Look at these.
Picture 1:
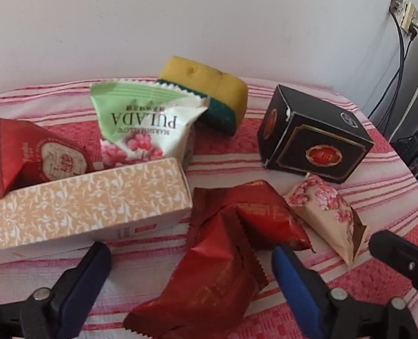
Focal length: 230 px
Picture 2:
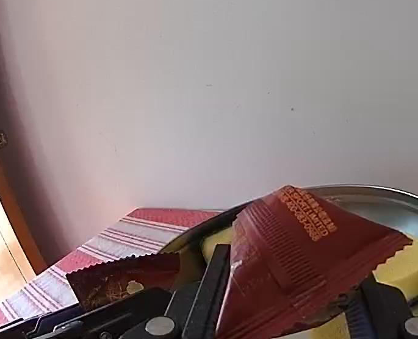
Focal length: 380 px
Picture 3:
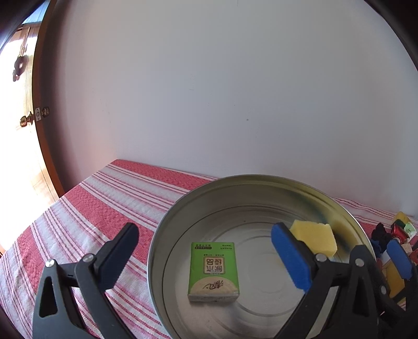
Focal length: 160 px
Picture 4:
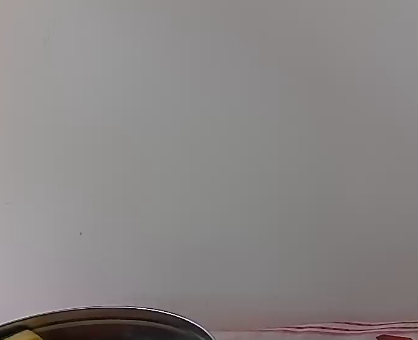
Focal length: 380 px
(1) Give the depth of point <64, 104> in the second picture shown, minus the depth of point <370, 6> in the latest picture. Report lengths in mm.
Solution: 367 mm
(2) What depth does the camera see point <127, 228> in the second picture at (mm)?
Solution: approx. 637 mm
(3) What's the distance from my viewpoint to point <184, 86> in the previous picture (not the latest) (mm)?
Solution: approx. 287 mm
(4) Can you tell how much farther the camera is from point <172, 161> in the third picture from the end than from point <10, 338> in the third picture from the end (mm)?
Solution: approx. 464 mm
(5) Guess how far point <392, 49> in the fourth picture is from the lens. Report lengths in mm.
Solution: approx. 383 mm
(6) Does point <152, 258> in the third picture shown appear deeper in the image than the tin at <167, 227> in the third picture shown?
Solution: nope
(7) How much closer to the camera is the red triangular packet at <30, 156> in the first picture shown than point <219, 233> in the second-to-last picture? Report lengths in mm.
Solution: 129 mm
